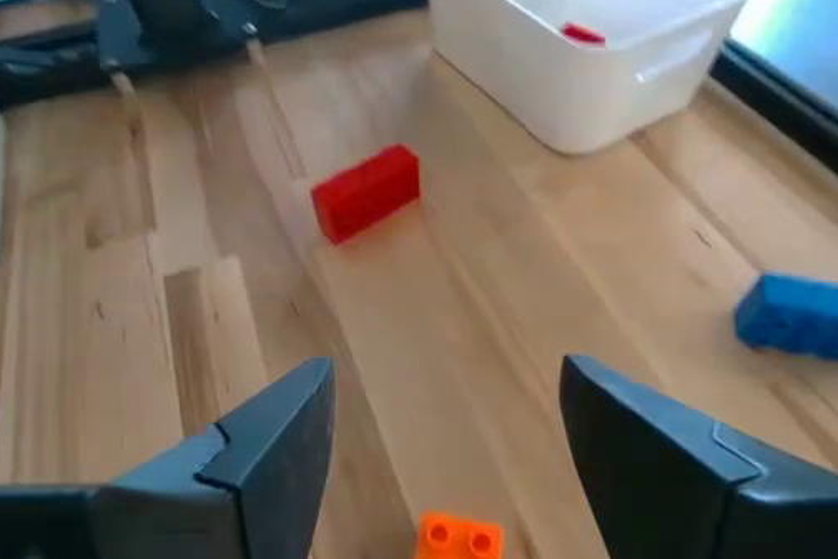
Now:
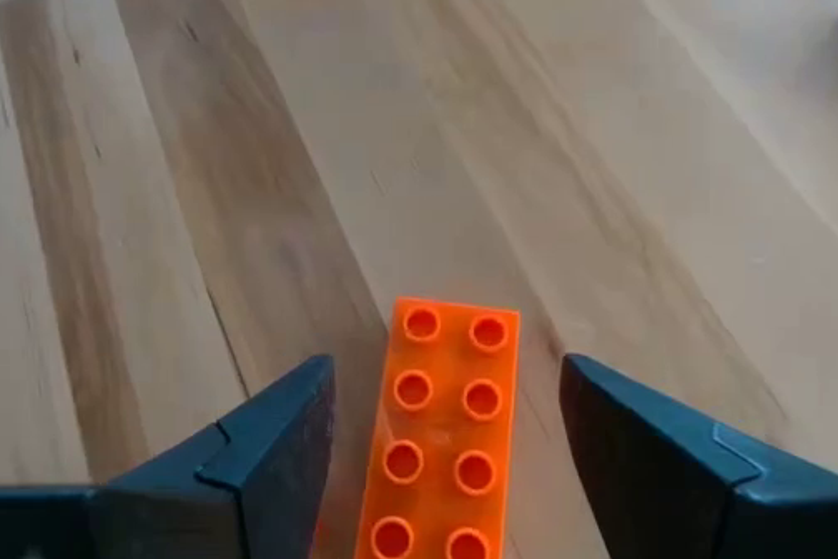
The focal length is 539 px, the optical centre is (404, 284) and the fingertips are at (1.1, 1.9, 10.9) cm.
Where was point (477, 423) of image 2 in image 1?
out of view
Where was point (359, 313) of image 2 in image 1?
[397, 516]
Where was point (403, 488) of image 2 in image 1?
out of view
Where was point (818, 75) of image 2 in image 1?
[713, 351]
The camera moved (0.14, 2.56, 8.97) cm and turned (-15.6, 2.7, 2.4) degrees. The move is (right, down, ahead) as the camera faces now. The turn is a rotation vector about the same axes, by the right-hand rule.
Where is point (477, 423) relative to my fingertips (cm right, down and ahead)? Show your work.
Match in image 1: out of view, so can't triangulate
Estimated depth ≈ 12.3 cm
Right of the camera = (x − centre x) × depth / focal length = (477 − 404) × 12.3 / 539 = 1.7 cm
Down from the camera = (y − centre y) × depth / focal length = (423 − 284) × 12.3 / 539 = 3.2 cm
From the fingertips = (right, down, depth) − fingertips = (1.7, 3.2, 12.3) − (1.1, 1.9, 10.9) = (0.6, 1.3, 1.4) cm
Between the fingers? maybe
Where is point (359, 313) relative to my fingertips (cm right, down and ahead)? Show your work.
Match in image 1: (397, 516)
Lens distortion: small
With the camera's turn undone = (397, 516) rotated by (15.6, -2.7, -2.4) degrees = (379, 358)
Disparity in y = 358 − 313 = 45 px
Pixels from centre = 358 − 284 = 74 px
Depth = (focal length × move down − pixels from centre × move ahead) / disparity = (539 × 2.56 − 74 × 8.97) / 45 = (1379.84 − 663.78) / 45 = 716.06 / 45 = 15.9 cm
Right of the camera = (x − centre x) × depth / focal length = (359 − 404) × 15.9 / 539 = -1.3 cm
Down from the camera = (y − centre y) × depth / focal length = (313 − 284) × 15.9 / 539 = 0.9 cm
From the fingertips = (right, down, depth) − fingertips = (-1.3, 0.9, 15.9) − (1.1, 1.9, 10.9) = (-2.4, -1.0, 5.0) cm
Between the fingers? no
